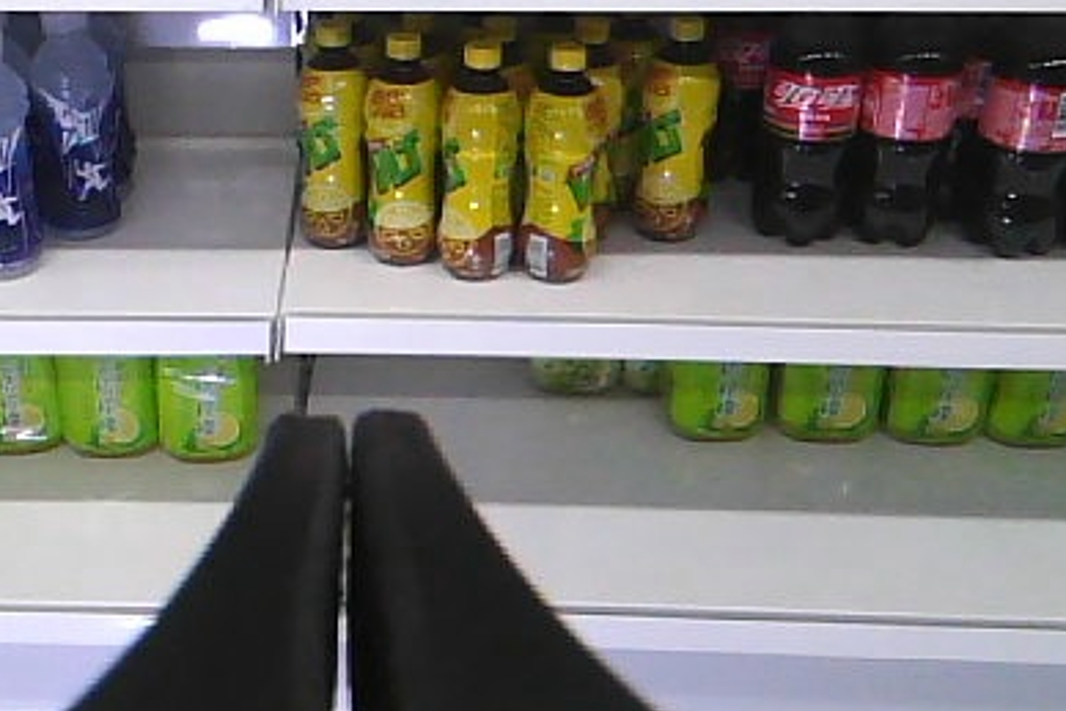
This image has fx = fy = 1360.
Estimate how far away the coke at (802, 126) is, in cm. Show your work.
Real size ≈ 7.4 cm
Edge pixels: (762, 122), (852, 133)
Size in pixels = √((852 - 762)² + (133 - 122)²) = 91 px
Depth = focal length × real size / size in pixels = 1360 × 7.4 / 91 = 110.6 cm
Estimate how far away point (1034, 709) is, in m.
1.189
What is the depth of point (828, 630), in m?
1.136
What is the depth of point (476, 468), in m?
1.322
